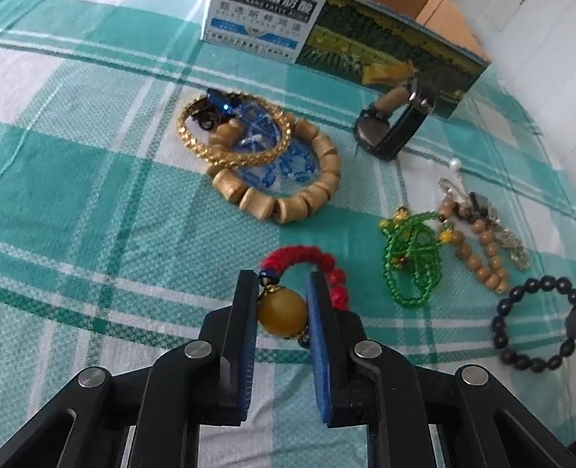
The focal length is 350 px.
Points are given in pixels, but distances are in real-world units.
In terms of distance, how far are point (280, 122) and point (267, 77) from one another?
0.079 m

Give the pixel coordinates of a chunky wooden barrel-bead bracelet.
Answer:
(285, 203)

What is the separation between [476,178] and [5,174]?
377 millimetres

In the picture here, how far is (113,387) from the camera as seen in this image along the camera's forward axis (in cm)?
7.1

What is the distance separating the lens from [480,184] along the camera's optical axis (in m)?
0.306

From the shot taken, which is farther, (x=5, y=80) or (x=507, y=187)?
(x=507, y=187)

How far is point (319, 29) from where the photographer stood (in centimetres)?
25.3

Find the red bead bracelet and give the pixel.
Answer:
(291, 256)

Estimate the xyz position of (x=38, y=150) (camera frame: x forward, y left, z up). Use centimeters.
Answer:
(15.4, 13.7, 4.2)

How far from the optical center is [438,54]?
0.271 m

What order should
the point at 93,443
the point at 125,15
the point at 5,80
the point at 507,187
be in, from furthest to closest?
the point at 507,187, the point at 125,15, the point at 5,80, the point at 93,443

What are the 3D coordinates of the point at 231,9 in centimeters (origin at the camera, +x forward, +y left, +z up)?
(23.5, 4.5, 17.7)

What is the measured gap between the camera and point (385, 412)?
0.215 feet

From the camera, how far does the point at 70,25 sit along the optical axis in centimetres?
20.9

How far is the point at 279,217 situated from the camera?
186mm

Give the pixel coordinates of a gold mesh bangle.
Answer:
[236,135]

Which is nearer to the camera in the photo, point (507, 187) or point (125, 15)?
point (125, 15)

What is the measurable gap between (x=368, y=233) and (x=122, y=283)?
145mm

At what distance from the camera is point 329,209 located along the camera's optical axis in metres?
0.212

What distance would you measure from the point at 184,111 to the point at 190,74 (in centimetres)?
6.1
